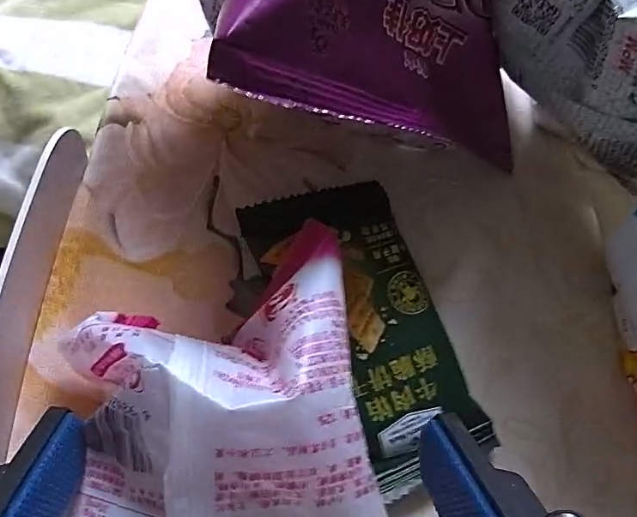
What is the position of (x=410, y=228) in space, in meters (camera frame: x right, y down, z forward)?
(0.034, -0.011, 0.194)

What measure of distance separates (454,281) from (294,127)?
0.08 m

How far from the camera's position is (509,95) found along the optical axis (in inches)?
9.37

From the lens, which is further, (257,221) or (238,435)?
(257,221)

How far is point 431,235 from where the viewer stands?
19.5 cm

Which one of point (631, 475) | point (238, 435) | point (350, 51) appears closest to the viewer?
point (238, 435)

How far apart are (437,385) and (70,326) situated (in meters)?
0.12

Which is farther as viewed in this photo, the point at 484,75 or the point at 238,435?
the point at 484,75

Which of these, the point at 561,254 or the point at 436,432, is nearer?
the point at 436,432

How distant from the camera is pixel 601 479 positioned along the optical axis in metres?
0.17

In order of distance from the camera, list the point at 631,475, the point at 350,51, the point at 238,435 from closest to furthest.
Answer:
the point at 238,435
the point at 350,51
the point at 631,475

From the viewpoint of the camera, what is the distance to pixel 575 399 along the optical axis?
0.594 ft

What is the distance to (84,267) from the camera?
15.5cm

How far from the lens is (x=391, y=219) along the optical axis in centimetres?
18.4

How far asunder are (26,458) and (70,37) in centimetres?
50.6

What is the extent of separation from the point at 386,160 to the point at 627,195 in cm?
9.3

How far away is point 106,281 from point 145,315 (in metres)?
0.02

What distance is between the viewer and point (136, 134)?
18.4cm

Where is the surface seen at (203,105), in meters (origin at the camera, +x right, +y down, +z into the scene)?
(-0.044, -0.061, 0.198)

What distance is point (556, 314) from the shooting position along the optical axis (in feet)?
0.64

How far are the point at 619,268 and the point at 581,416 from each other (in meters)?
0.06

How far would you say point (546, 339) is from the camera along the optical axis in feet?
0.62

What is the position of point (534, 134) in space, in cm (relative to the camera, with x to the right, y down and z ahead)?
(10.3, -5.9, 23.1)
